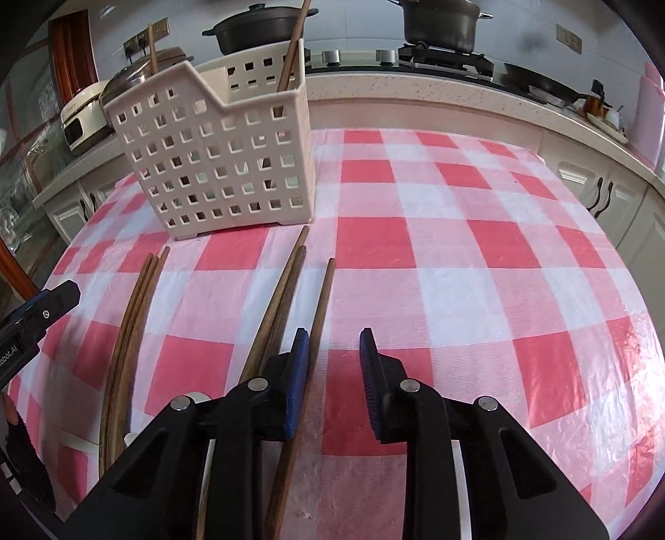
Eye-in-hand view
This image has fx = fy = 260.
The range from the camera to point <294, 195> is 18.6cm.
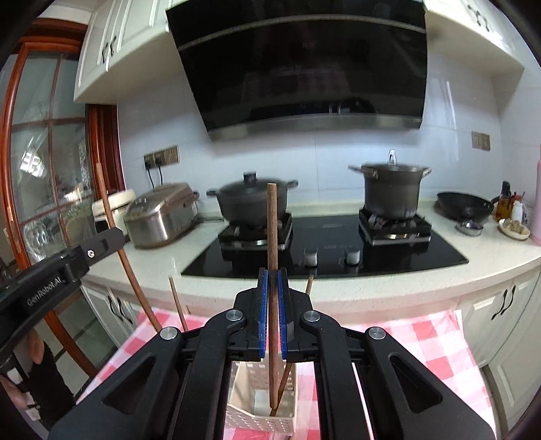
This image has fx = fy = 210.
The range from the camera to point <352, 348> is 6.6cm.
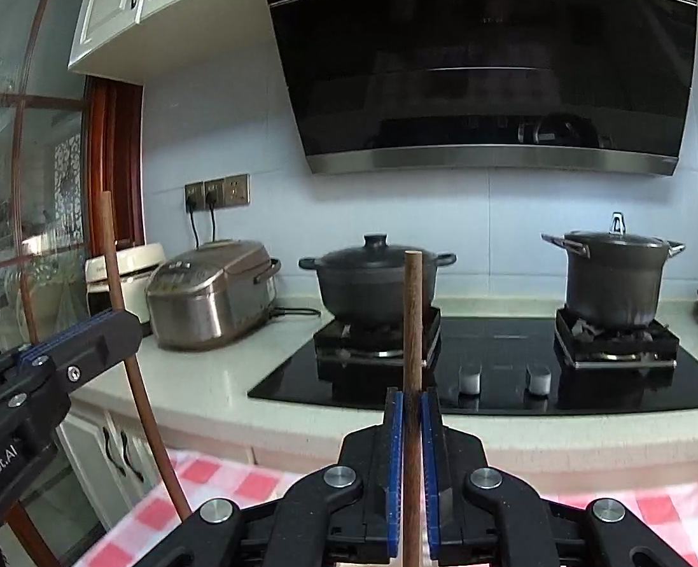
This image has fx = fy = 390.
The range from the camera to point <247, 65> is 105.9cm.
